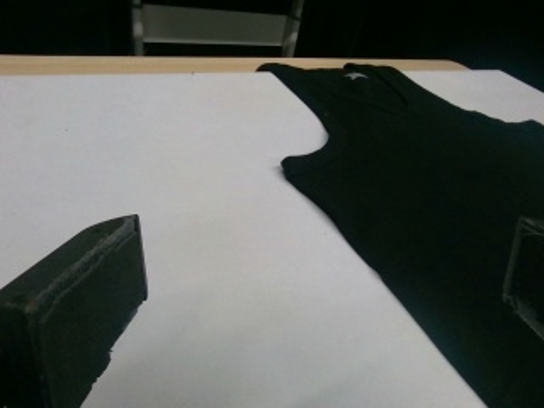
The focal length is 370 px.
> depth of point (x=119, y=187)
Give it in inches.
9.6 inches
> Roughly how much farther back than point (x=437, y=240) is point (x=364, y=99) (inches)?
6.4 inches
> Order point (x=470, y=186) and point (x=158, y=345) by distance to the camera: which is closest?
point (x=158, y=345)
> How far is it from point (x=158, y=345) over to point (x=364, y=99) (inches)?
13.6 inches
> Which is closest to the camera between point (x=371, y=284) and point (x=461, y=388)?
point (x=461, y=388)
